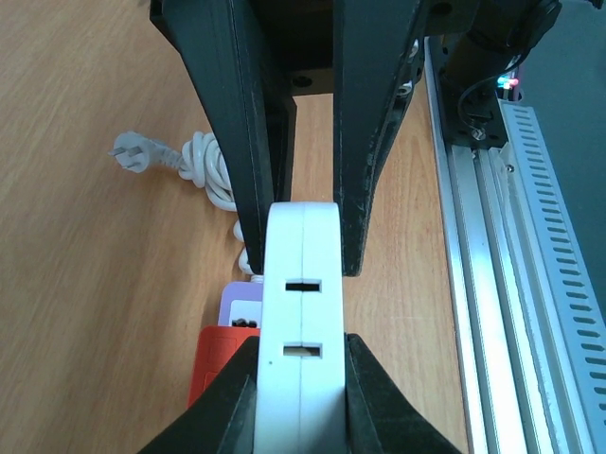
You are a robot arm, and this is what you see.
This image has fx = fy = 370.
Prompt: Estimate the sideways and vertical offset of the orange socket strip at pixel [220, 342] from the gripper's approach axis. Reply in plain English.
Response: The gripper should go 42 millimetres left and 62 millimetres down.

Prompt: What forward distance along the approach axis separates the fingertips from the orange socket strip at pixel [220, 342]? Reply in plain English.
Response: 69 millimetres forward.

